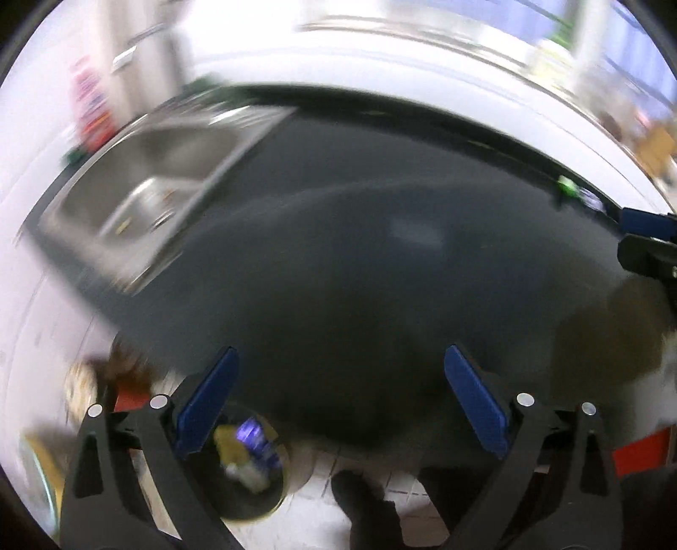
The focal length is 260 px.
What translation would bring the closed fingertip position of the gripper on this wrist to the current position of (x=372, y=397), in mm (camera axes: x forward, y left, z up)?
(48, -25, -56)

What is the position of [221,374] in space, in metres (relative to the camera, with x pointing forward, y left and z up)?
(0.090, 0.047, -0.039)

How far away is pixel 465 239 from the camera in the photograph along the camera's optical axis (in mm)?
267

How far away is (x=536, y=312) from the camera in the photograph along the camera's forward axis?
8.78 inches

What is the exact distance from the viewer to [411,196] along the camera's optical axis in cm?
29.8

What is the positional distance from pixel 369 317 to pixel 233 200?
0.669ft

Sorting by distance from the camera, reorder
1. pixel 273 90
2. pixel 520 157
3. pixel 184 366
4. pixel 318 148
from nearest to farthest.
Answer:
1. pixel 184 366
2. pixel 318 148
3. pixel 520 157
4. pixel 273 90

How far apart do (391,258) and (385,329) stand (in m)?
0.07

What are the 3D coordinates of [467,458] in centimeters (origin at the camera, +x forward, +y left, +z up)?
(15.0, -10.1, -14.6)

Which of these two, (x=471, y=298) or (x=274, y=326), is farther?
(x=471, y=298)

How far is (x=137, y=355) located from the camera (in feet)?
0.57

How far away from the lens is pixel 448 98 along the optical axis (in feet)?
1.20

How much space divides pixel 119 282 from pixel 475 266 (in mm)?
388

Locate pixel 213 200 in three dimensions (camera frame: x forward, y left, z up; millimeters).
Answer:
(277, 153, 90)

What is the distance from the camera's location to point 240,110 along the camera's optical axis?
40.5cm

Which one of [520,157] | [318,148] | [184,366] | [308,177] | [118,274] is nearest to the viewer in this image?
[184,366]

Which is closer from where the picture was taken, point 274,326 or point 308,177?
point 274,326

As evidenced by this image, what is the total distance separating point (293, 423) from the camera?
0.538 feet

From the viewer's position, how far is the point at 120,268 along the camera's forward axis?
0.21 m

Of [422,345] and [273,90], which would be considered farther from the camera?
[273,90]

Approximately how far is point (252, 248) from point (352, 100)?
0.37 metres

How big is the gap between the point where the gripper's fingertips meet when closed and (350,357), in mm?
70

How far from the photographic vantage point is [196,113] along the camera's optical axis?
0.40 m

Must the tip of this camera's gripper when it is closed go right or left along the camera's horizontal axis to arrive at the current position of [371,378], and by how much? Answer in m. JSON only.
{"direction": "right", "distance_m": 0.024}

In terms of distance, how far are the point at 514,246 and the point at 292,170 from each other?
299 mm

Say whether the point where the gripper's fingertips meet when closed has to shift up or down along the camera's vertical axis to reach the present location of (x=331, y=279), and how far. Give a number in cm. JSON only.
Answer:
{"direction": "up", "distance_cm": 3.1}

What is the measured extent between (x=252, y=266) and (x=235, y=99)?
0.43m
